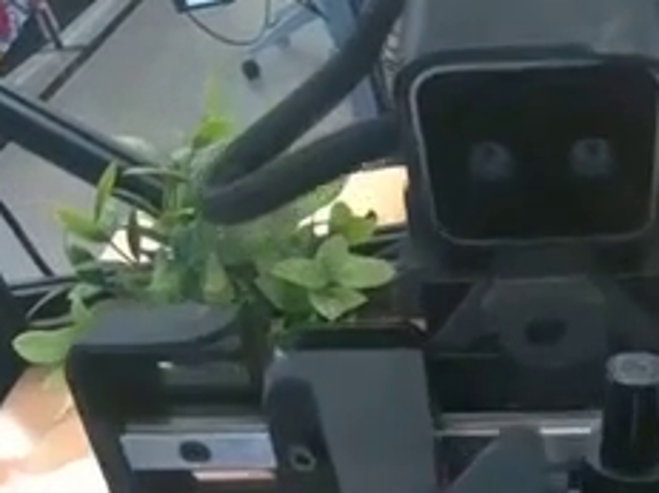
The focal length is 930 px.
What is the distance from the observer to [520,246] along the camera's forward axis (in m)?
0.164

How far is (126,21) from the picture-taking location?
4.292 m

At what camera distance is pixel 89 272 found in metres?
0.451

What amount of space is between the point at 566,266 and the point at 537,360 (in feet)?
0.062

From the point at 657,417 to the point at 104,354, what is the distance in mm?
125

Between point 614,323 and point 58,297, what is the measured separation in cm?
53.1

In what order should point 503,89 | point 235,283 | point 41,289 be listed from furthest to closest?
1. point 41,289
2. point 235,283
3. point 503,89

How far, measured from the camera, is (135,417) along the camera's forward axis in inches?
7.59

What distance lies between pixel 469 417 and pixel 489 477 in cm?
8.1

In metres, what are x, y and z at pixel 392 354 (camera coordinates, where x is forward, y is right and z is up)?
(0.167, 0.012, -0.019)

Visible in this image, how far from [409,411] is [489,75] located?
0.193ft

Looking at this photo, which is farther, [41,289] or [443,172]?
[41,289]

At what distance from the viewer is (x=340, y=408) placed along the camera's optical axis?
0.167 meters

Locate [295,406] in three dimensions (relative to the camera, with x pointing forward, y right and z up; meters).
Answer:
(0.173, -0.006, -0.029)

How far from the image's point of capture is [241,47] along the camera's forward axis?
3.575 m

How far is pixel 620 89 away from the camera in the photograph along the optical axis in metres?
0.143

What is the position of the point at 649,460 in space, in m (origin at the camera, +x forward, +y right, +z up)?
(0.087, 0.031, -0.021)

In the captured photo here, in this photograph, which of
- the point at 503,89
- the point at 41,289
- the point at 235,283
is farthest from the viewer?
the point at 41,289

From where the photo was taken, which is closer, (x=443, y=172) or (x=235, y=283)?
(x=443, y=172)

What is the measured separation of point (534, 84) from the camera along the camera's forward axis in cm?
14.4

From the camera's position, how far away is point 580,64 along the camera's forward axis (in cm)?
14.2
